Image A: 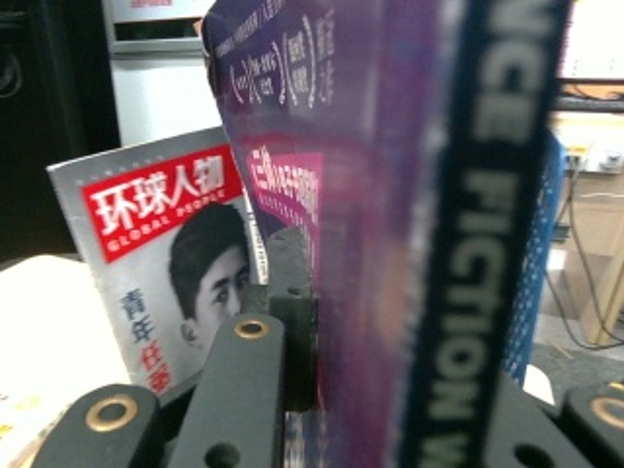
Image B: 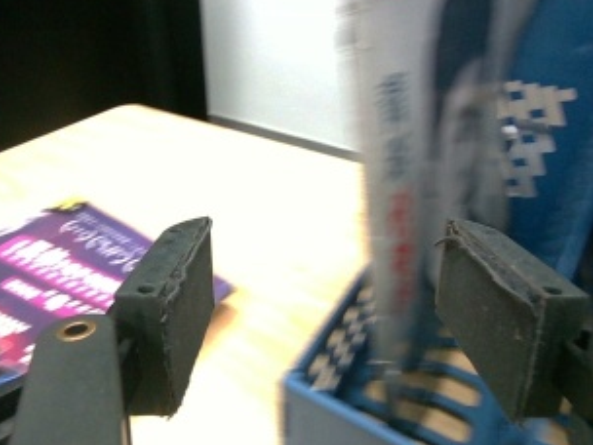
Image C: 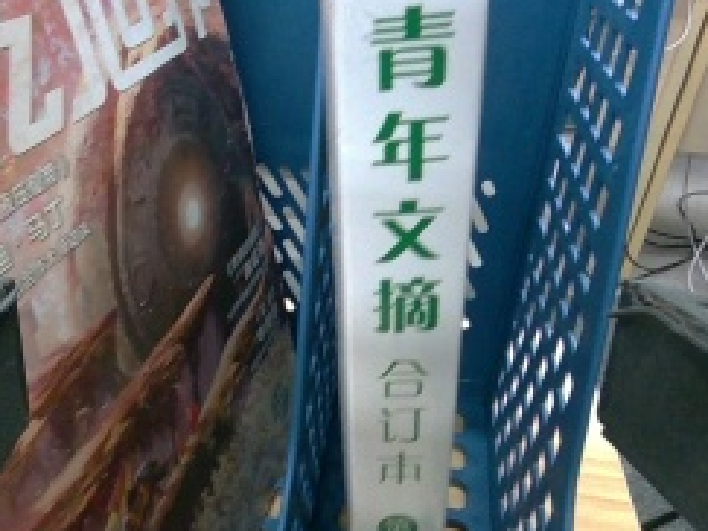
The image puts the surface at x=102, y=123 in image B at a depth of 57.2cm.
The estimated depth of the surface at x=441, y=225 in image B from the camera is 20.9cm.
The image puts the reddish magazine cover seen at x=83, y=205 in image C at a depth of 15.0cm.
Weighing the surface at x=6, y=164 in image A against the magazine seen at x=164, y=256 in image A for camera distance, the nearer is the magazine seen at x=164, y=256 in image A.
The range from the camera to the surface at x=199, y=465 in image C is 22.0cm.
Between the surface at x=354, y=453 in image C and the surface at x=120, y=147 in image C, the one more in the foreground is the surface at x=354, y=453 in image C.
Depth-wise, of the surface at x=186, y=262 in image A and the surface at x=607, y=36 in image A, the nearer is the surface at x=186, y=262 in image A.
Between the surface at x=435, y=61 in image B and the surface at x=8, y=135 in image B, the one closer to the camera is the surface at x=435, y=61 in image B.
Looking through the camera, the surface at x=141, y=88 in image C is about 17.5cm away.
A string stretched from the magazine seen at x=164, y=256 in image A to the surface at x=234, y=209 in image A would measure 9.0cm.
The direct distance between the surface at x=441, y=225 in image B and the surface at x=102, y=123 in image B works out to 51.3cm.
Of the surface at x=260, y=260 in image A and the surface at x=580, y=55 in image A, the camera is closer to the surface at x=260, y=260 in image A.
